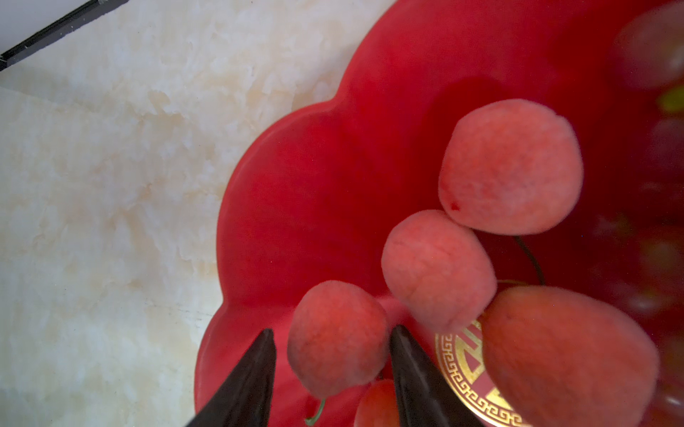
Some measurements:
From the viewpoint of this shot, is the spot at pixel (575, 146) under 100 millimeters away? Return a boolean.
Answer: True
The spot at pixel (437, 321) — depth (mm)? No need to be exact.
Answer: 85 millimeters.
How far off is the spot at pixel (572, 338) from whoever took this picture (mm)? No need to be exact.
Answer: Roughly 68 millimeters.
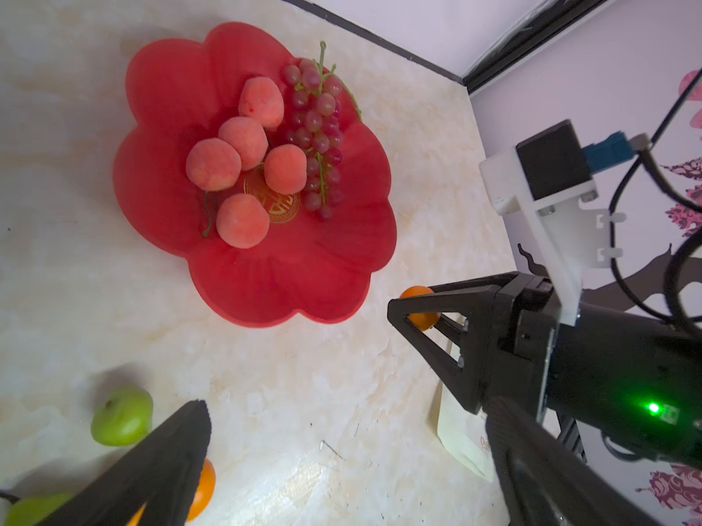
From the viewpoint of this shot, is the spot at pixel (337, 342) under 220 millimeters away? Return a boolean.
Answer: False
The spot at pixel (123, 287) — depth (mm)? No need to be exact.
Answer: 204 millimeters.
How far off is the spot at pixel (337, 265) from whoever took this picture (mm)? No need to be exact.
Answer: Roughly 298 millimeters.
